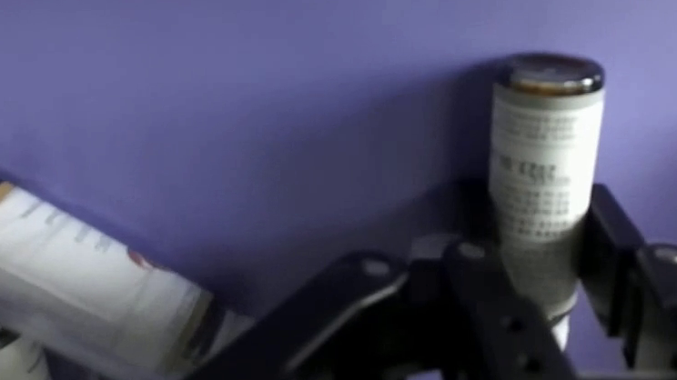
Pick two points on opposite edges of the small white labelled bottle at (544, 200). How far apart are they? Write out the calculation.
True span ≈ 2.3 cm
Edge pixels: (490, 195), (588, 205)
Apparent span = √((588 - 490)² + (205 - 195)²) = 99 px
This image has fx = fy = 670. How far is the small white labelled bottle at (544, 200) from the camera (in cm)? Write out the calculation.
Distance = focal length · true span / apparent span = 670 · 2.3 / 99 = 15.6 cm
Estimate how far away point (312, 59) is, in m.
0.156
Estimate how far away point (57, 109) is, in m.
0.157
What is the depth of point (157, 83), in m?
0.156
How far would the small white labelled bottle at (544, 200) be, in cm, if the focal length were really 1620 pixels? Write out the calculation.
Distance = focal length · true span / apparent span = 1620 · 2.3 / 99 = 37.6 cm
